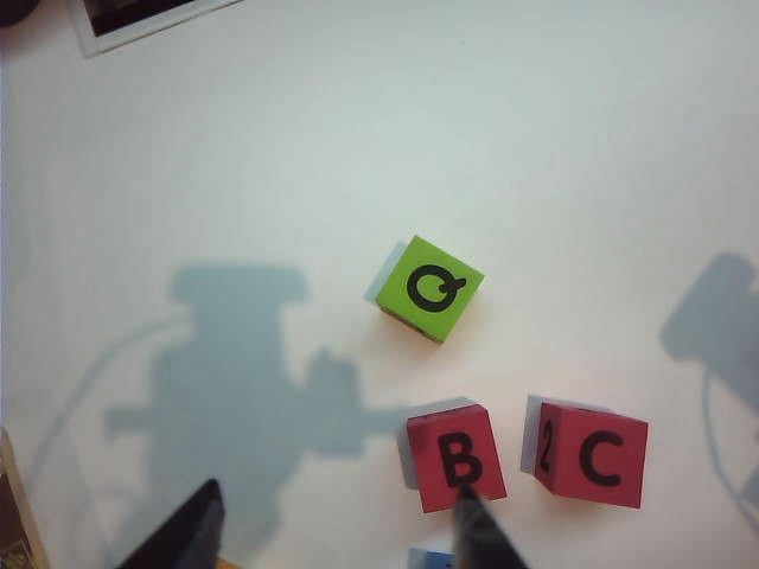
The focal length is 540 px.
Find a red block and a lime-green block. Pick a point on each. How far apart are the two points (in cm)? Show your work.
Red block: pixel (452, 441), depth ~ 32.4 cm
Lime-green block: pixel (428, 289), depth ~ 33.7 cm
Offset in the image plane ~ 9.2 cm
Depth offset = 33.7 - 32.4 = 1.3 cm
Total distance = sqrt(offset in the image plane**2 + depth offset**2) = sqrt(9.2**2 + 1.3**2) = 9.3 cm
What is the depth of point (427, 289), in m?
0.338
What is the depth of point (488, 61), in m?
0.408
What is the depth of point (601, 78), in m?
0.402
